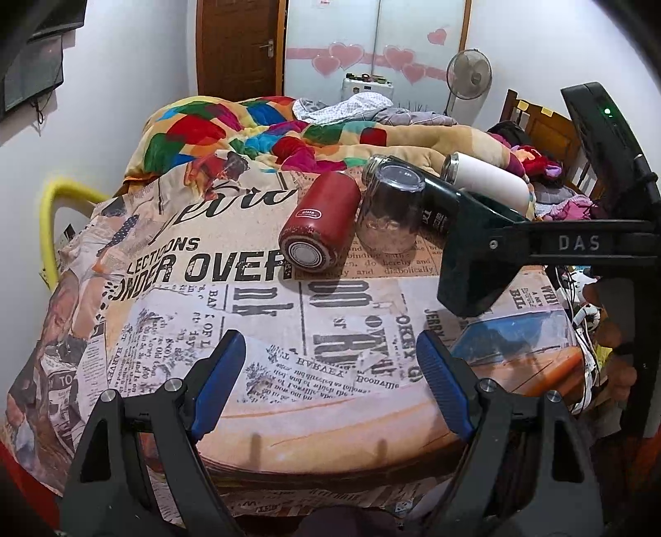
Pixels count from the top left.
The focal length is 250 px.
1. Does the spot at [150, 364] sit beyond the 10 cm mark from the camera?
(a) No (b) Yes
b
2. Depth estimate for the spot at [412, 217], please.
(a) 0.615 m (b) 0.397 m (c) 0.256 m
c
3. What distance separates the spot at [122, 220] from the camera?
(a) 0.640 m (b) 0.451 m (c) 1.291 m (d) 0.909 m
b
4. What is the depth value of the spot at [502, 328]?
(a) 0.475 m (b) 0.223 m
b
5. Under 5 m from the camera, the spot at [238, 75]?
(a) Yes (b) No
a
